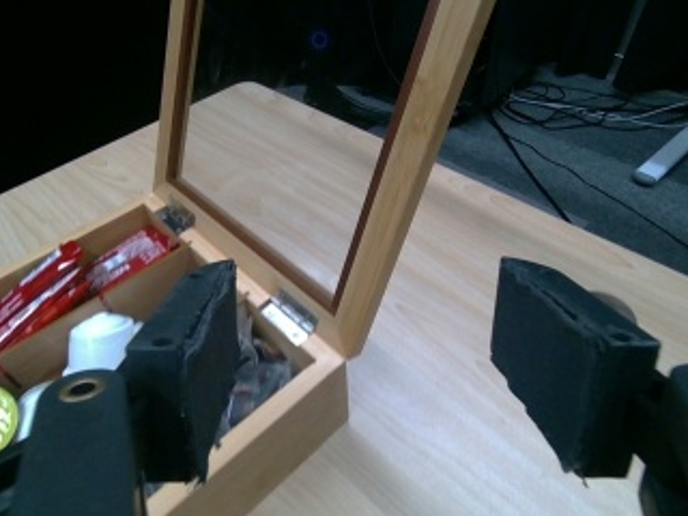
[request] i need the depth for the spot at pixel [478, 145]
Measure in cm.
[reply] 167.5 centimeters
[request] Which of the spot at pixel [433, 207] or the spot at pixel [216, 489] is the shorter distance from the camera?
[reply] The spot at pixel [216, 489]
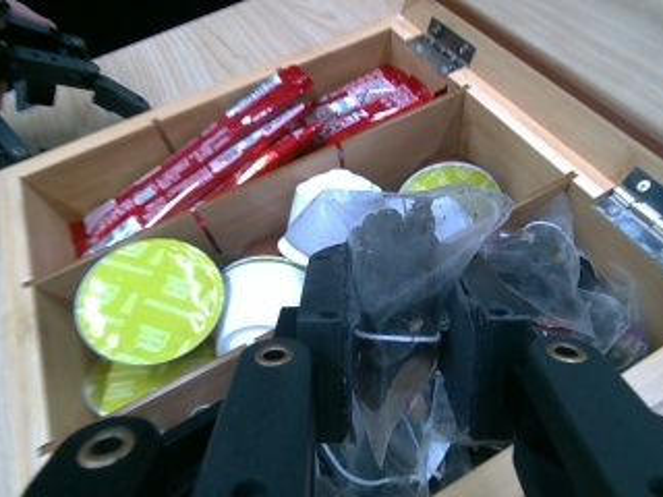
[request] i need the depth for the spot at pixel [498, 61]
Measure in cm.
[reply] 20.7 centimeters
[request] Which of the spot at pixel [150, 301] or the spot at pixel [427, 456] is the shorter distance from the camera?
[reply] The spot at pixel [427, 456]
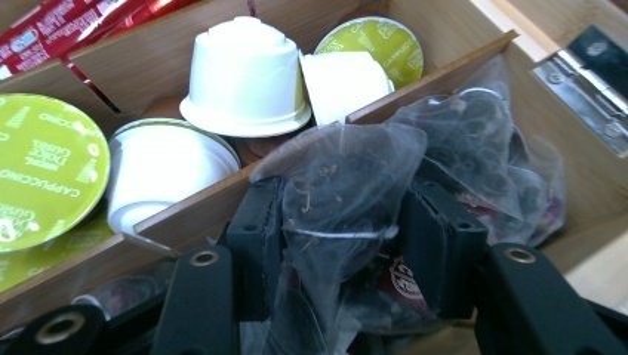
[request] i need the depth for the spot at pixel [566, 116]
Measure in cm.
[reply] 10.6 centimeters
